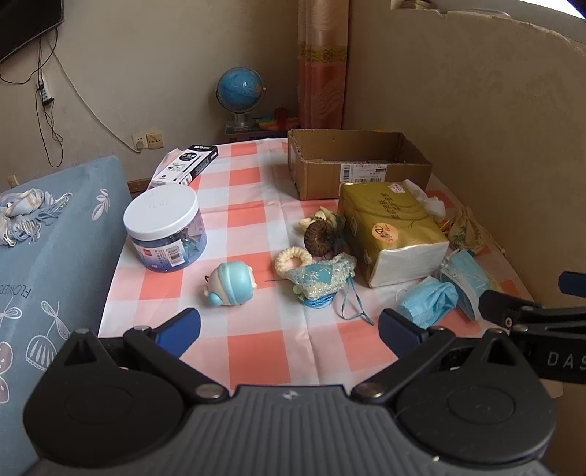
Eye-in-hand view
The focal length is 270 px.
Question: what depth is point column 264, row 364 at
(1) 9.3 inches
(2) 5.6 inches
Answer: 1

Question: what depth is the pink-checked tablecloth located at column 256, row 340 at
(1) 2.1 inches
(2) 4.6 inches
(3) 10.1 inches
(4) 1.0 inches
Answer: 3

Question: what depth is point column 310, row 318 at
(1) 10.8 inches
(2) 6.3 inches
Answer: 1

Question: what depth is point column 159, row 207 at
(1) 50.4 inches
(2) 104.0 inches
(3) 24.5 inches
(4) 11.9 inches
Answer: 4

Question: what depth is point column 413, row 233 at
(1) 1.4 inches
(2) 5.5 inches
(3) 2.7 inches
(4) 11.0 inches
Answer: 4

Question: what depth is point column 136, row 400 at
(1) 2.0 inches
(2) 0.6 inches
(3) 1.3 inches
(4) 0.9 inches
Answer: 1

